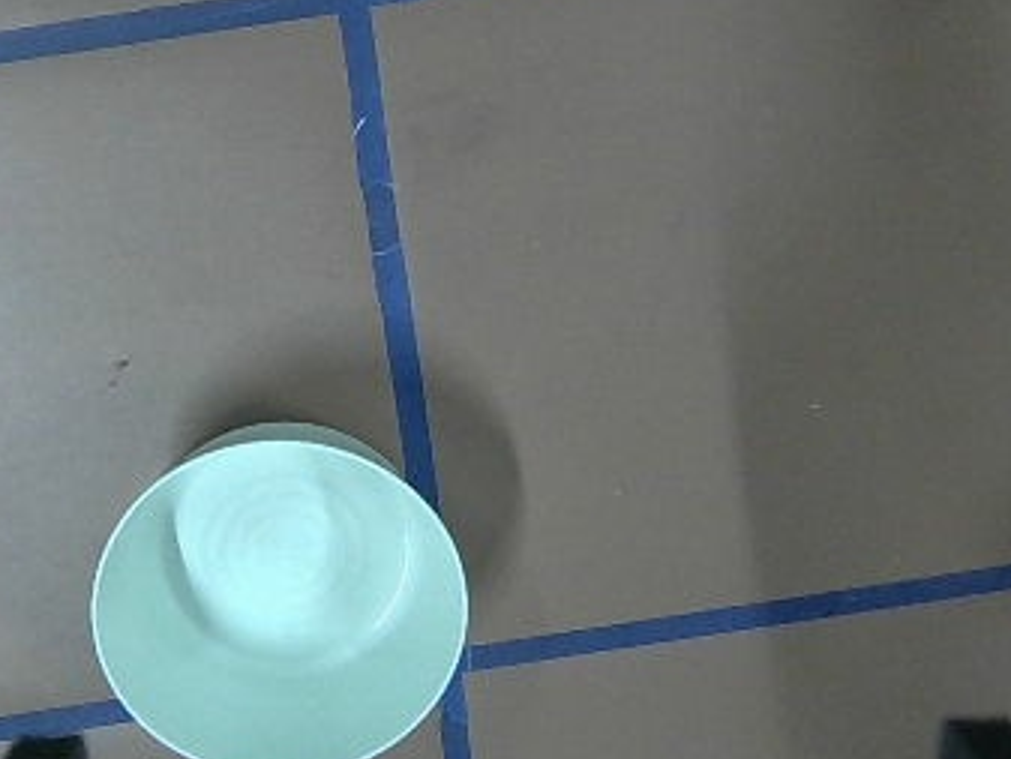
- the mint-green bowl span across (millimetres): 116
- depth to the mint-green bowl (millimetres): 494
